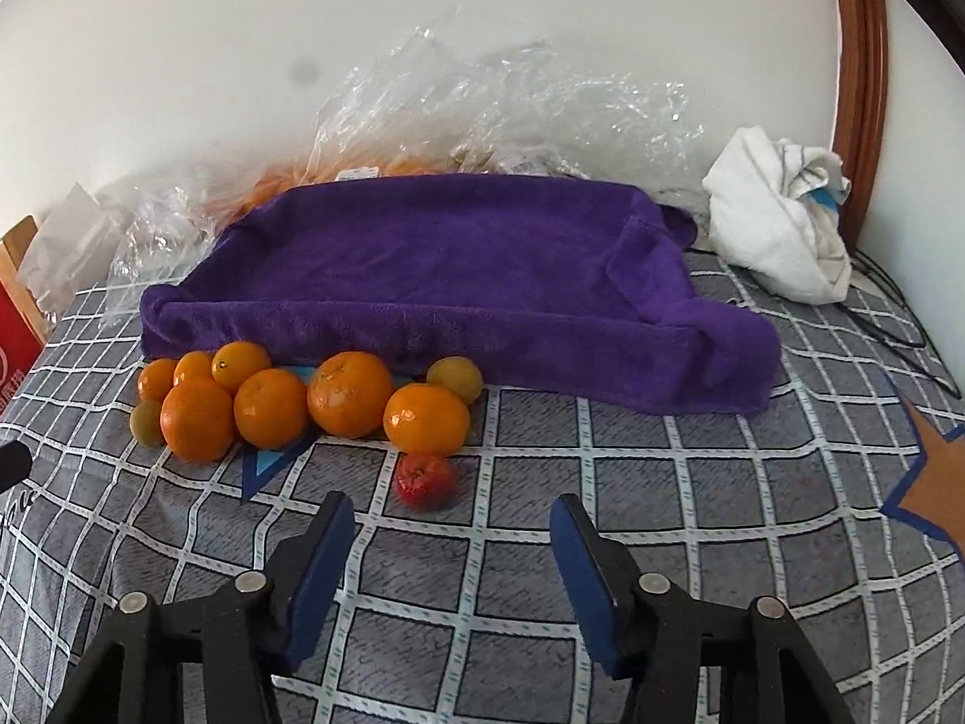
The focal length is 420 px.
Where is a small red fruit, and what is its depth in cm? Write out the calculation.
Pixel: (427, 478)
Opposite edges: (394, 481), (457, 481)
Span in the image = 457 − 394 = 63 px
True span ≈ 2.5 cm
Depth = focal length × true span / span in the image = 420 × 2.5 / 63 = 16.7 cm
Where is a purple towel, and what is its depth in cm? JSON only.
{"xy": [562, 283], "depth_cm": 25.2}
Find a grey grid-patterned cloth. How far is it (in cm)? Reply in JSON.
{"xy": [449, 687], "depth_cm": 11.3}
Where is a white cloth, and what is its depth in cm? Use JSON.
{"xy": [773, 225], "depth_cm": 21.3}
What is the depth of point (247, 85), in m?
0.383
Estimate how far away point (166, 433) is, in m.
0.170
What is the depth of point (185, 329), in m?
0.235
